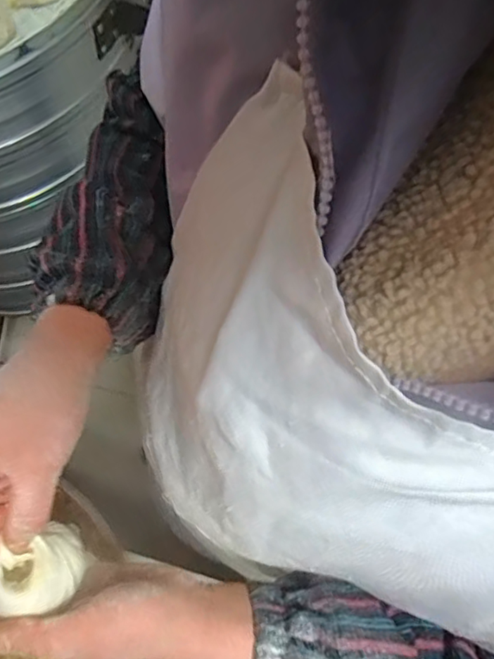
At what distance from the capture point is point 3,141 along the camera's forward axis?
64.0 centimetres

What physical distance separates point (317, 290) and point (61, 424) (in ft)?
0.544

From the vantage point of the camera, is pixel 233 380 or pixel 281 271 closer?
pixel 281 271

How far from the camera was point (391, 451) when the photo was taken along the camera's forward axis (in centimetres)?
17.7

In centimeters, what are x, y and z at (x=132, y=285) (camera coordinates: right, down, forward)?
(-6.8, -2.2, 31.4)

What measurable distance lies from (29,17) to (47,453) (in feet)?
1.778

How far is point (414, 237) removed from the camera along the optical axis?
0.183 meters

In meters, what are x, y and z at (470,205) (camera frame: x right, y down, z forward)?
(0.059, -0.032, 0.171)

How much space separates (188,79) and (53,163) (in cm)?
55.6

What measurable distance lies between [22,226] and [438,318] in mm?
706

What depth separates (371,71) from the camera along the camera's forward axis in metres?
0.179

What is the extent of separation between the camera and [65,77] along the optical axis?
25.11 inches

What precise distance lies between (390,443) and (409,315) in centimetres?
3.9

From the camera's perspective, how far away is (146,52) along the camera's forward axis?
1.099 ft

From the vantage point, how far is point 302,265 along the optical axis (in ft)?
0.588

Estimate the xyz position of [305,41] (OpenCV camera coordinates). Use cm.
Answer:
(1.3, -7.1, 15.6)

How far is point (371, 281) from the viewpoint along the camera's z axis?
187 millimetres

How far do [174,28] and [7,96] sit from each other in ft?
1.542

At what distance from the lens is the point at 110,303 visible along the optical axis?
30.2 centimetres

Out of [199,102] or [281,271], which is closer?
[281,271]
